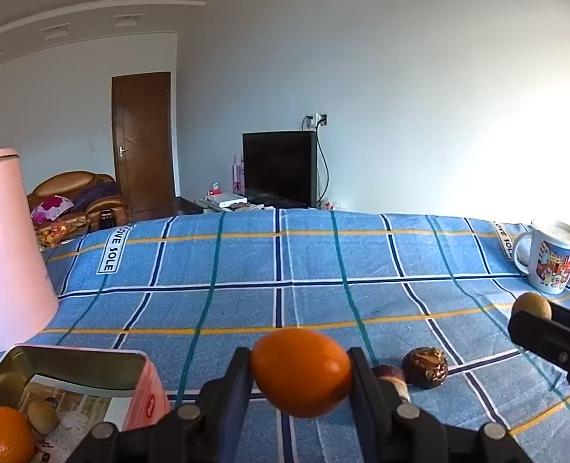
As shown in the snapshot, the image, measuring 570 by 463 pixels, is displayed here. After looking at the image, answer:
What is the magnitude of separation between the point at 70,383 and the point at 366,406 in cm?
24.0

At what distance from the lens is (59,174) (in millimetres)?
3055

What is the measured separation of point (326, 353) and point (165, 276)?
0.975 feet

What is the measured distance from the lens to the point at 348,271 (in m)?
0.356

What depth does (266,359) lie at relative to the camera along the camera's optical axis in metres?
0.098

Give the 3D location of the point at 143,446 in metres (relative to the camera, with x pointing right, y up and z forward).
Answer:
(-0.041, -0.058, 0.059)

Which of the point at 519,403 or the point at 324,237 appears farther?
the point at 324,237

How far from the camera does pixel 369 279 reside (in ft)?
1.143

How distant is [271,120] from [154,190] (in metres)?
2.716

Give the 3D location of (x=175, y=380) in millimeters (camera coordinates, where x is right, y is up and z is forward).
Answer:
(-88, -113, 198)

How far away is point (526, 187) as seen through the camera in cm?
87.6

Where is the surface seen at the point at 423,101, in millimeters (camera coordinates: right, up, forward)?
(619, 624, 1164)

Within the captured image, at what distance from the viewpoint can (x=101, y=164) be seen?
3.451 metres

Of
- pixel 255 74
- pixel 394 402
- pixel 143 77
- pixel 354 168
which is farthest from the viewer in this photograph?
pixel 143 77

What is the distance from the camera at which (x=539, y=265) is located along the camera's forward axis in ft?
1.053

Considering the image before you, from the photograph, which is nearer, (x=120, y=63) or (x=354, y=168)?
(x=354, y=168)

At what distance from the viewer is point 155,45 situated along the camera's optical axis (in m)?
3.416

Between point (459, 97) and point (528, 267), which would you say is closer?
point (528, 267)

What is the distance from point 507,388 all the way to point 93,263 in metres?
0.504

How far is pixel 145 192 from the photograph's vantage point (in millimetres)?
4026

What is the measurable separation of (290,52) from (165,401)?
2133mm

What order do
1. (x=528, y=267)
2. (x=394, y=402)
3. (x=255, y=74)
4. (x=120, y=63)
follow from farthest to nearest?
(x=120, y=63), (x=255, y=74), (x=528, y=267), (x=394, y=402)

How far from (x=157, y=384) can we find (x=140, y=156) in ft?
14.413
